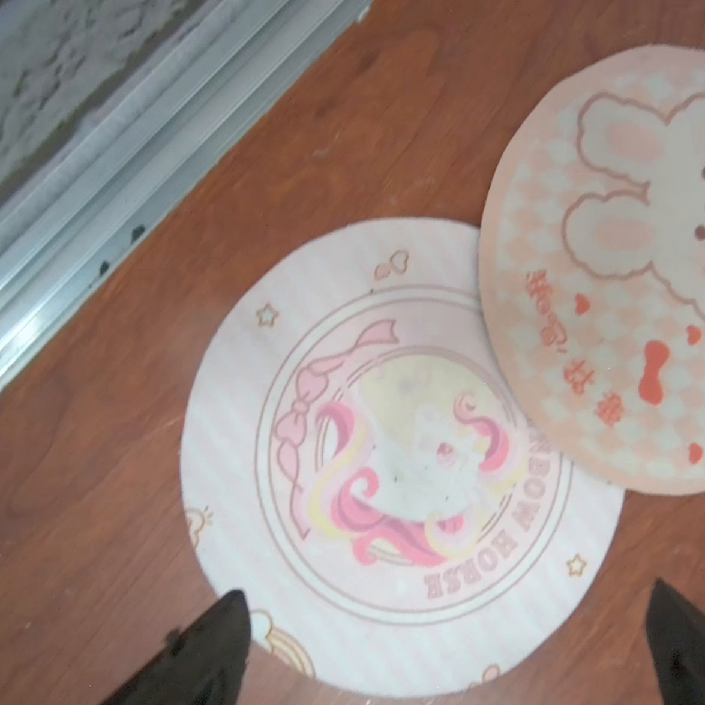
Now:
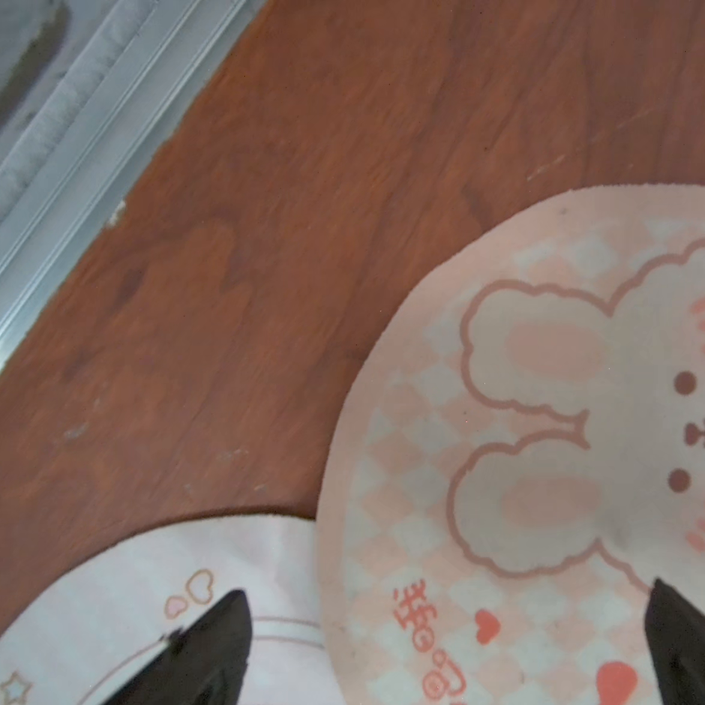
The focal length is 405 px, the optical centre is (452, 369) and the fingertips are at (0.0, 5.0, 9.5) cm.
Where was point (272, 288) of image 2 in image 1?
[460, 78]
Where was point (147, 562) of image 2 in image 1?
[364, 241]
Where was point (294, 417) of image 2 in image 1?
[466, 163]
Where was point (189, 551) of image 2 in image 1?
[393, 238]
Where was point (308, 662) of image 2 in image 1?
[464, 320]
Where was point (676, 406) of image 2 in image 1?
[702, 186]
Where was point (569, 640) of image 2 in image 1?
[630, 322]
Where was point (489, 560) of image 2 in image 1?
[585, 264]
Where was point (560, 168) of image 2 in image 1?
[642, 32]
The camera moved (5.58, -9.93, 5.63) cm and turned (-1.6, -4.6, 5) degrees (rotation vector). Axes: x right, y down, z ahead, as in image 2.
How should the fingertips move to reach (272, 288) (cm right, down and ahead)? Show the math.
In image 1: (460, 78)
Lens distortion: small, but non-square pixels can throw off triangulation
Estimated depth ≈ 11.0 cm
Right of the camera = (x - centre x) × depth / focal length = (272 - 452) × 11.0 / 405 = -4.9 cm
Down from the camera = (y - centre y) × depth / focal length = (288 - 369) × 11.0 / 405 = -2.2 cm
Offset = (right, down, depth) - fingertips = (-4.9, -2.2, 11.0) - (0.0, 5.0, 9.5) = (-4.9, -7.2, 1.5) cm
Between the fingers? no
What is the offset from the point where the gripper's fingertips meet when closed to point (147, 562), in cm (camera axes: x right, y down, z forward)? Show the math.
In image 1: (364, 241)
Lens distortion: small
With the camera's turn undone = (364, 241) rotated by (1.6, 4.6, -5) degrees = (386, 237)
Disparity in y = 237 - 562 = -325 px
Pixels from centre = 237 - 369 = -132 px
Depth = (focal length × move down - pixels from centre × move ahead) / disparity = (405 × (-9.93) - (-132) × 5.63) / (-325) = (-4021.65 - (-743.16)) / (-325) = -3278.49 / (-325) = 10.1 cm
Right of the camera ≈ -7.6 cm
Down from the camera ≈ 4.5 cm
Offset = (right, down, depth) - fingertips = (-7.6, 4.5, 10.1) - (0.0, 5.0, 9.5) = (-7.6, -0.5, 0.6) cm
Between the fingers? no
